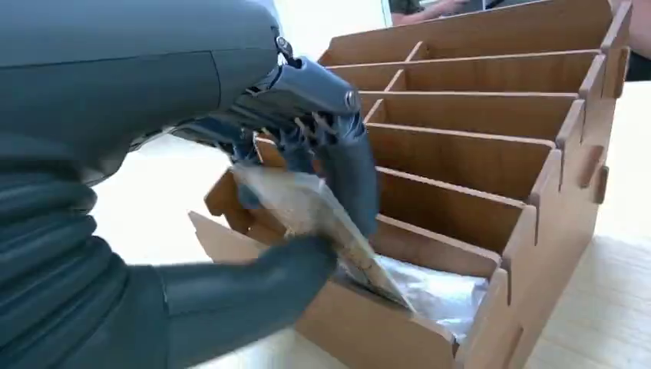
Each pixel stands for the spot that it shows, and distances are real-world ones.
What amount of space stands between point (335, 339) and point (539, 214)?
0.113 metres

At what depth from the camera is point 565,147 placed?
0.417ft

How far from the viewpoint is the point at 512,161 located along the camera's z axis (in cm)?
14.4

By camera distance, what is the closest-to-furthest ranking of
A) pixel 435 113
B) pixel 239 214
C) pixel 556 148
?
1. pixel 556 148
2. pixel 435 113
3. pixel 239 214

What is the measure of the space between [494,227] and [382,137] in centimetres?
7.8

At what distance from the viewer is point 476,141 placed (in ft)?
0.491

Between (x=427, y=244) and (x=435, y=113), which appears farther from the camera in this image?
(x=435, y=113)

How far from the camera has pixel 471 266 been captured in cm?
12.3

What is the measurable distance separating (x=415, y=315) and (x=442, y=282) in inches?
0.81

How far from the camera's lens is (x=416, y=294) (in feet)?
0.416

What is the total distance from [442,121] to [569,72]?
60 mm

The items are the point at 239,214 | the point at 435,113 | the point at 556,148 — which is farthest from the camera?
the point at 239,214

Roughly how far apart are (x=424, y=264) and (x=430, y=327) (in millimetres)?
37

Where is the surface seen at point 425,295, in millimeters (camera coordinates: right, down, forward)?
(38, 41, 125)

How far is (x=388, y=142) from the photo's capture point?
0.188 meters

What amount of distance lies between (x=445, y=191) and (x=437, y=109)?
0.061 m

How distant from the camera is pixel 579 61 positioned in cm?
14.9

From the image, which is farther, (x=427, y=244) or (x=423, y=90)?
(x=423, y=90)

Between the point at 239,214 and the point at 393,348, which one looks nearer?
the point at 393,348

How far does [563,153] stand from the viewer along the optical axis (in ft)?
0.417

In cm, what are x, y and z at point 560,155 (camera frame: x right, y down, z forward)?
(9.0, -1.2, 12.6)

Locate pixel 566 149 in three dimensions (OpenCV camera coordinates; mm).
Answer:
(95, -15, 129)

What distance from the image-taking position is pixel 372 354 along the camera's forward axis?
14.9 cm
